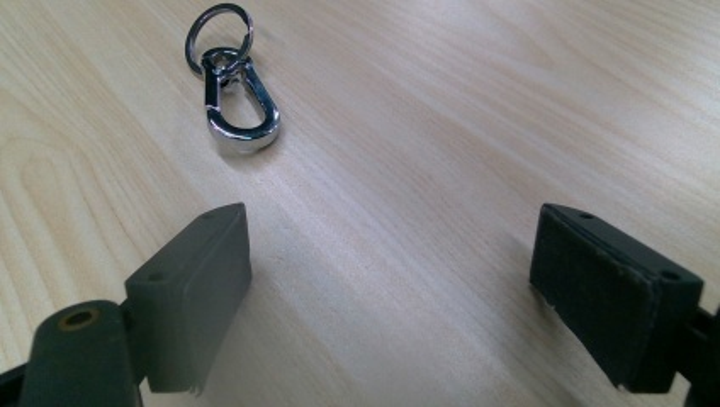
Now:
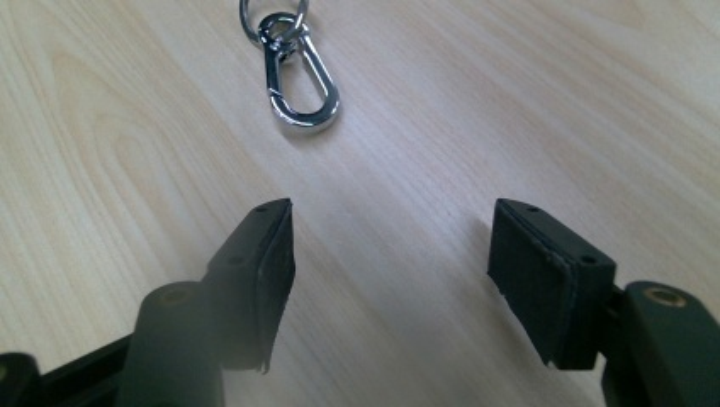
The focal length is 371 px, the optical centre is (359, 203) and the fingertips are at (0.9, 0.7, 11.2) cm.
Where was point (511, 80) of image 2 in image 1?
[448, 106]
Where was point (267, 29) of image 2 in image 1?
[210, 59]
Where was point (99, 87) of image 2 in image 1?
[17, 112]
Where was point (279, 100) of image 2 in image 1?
[216, 115]
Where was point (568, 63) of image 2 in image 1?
[496, 94]
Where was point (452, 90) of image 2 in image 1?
[392, 114]
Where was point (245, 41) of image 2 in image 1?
[188, 74]
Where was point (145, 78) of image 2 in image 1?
[73, 104]
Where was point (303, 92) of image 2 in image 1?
[243, 115]
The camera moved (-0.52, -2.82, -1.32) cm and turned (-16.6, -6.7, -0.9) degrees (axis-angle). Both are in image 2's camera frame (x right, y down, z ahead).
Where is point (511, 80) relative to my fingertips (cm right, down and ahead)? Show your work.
Match in image 1: (448, 106)
Lens distortion: small
Corrected for the turn = (448, 106) rotated by (16.6, 6.7, 0.9) degrees = (514, -27)
Parallax in y = -27 - 80 = -107 px
Pixels from centre = -27 - 203 = -230 px
Depth = (focal length * move down - pixels from centre * move ahead) / parallax = (371 * (-2.82) - (-230) * (-1.32)) / (-107) = (-1046.22 - 303.6) / (-107) = -1349.82 / (-107) = 12.6 cm
Right of the camera = (x - centre x) * depth / focal length = (511 - 359) * 12.6 / 371 = 5.2 cm
Down from the camera = (y - centre y) * depth / focal length = (80 - 203) * 12.6 / 371 = -4.2 cm
From the fingertips = (right, down, depth) - fingertips = (5.2, -4.2, 12.6) - (0.9, 0.7, 11.2) = (4.3, -4.9, 1.4) cm
If I closed now, would that point be between the fingertips? no
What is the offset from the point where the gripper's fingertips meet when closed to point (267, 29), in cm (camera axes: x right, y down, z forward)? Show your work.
Match in image 1: (210, 59)
Lens distortion: small
Corrected for the turn = (210, 59) rotated by (16.6, 6.7, 0.9) degrees = (241, -77)
Parallax in y = -77 - 29 = -106 px
Pixels from centre = -77 - 203 = -280 px
Depth = (focal length * move down - pixels from centre * move ahead) / parallax = (371 * (-2.82) - (-280) * (-1.32)) / (-106) = (-1046.22 - 369.6) / (-106) = -1415.82 / (-106) = 13.4 cm
Right of the camera = (x - centre x) * depth / focal length = (267 - 359) * 13.4 / 371 = -3.3 cm
Down from the camera = (y - centre y) * depth / focal length = (29 - 203) * 13.4 / 371 = -6.3 cm
From the fingertips = (right, down, depth) - fingertips = (-3.3, -6.3, 13.4) - (0.9, 0.7, 11.2) = (-4.2, -7.0, 2.2) cm
If I closed now, would that point be between the fingertips? no
